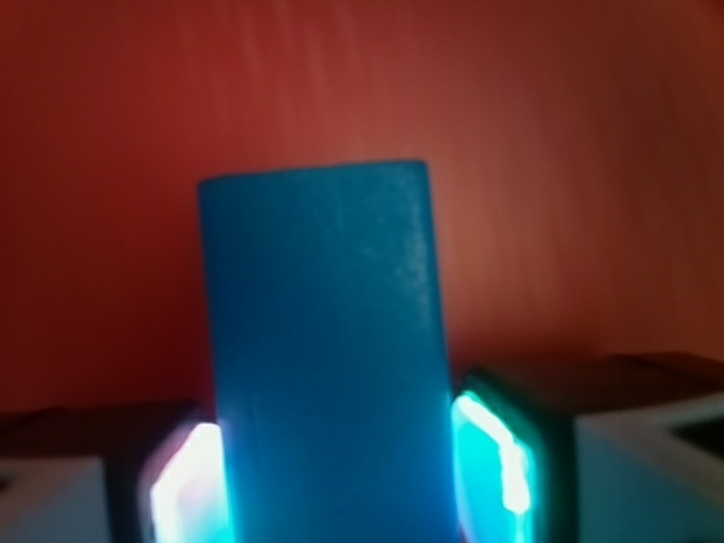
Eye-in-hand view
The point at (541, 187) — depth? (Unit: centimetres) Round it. 9 cm
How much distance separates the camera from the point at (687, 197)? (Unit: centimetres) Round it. 9 cm
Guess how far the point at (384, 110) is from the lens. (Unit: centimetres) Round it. 8 cm
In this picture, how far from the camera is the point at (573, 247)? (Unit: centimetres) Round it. 9 cm
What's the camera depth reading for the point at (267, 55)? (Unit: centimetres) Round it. 8 cm
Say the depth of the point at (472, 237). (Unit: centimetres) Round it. 9 cm
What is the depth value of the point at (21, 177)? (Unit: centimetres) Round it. 8 cm
